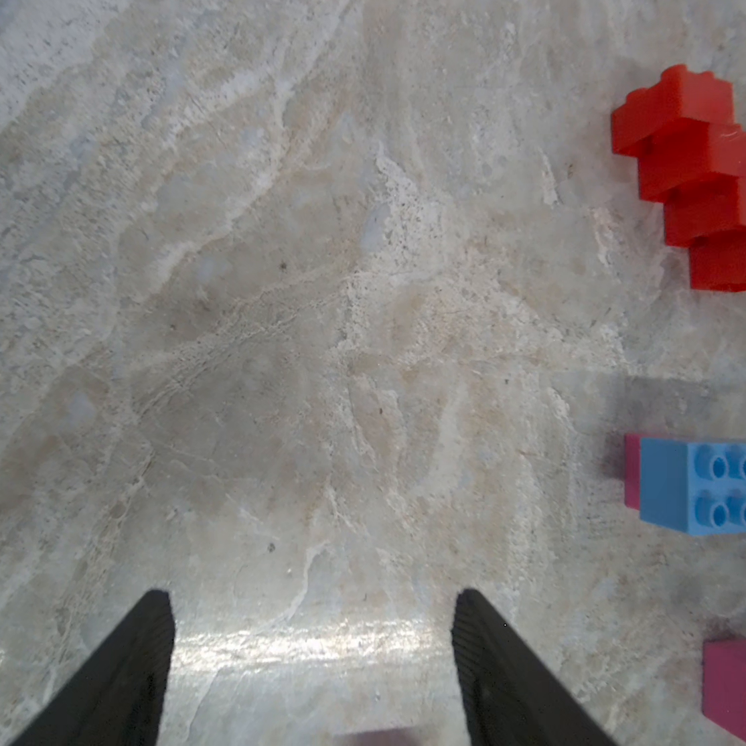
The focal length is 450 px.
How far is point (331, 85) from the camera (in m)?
0.17
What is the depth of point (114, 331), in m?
0.15
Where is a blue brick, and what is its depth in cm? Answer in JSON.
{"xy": [714, 487], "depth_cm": 16.9}
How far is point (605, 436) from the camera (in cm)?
20.4
